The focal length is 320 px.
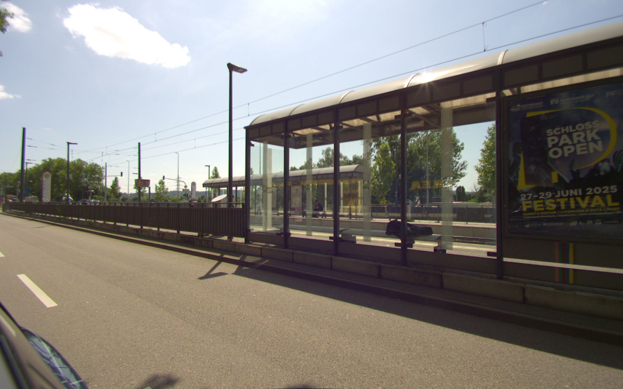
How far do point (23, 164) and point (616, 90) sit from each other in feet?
148

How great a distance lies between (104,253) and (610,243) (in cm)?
1074

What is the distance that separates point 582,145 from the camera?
3798 millimetres

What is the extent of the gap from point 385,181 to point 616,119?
35114mm

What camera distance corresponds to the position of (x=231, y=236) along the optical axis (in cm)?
820

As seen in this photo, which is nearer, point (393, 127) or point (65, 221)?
point (393, 127)

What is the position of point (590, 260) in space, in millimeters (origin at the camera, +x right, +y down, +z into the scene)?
(3280, 750, 3740)

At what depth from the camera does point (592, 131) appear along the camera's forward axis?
12.3ft

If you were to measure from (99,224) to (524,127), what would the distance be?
17425 mm

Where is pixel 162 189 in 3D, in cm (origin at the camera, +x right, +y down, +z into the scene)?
(-3573, -93, 7999)

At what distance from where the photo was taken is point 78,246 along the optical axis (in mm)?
10604

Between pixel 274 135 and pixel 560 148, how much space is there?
5.12m

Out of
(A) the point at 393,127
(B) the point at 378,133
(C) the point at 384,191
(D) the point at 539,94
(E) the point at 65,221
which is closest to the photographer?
(D) the point at 539,94

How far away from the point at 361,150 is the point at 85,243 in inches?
424

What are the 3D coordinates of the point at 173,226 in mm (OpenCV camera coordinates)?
(-4259, 1037, 10341)

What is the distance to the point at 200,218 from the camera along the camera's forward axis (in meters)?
9.28

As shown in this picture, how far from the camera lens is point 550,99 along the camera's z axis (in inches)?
158

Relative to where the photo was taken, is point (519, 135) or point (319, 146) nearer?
point (519, 135)

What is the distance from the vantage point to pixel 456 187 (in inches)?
187

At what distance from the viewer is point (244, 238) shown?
7.95 meters

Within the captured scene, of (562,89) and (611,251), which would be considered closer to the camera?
(611,251)

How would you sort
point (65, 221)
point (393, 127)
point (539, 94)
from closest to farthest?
point (539, 94), point (393, 127), point (65, 221)

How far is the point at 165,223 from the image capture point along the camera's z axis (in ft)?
34.8
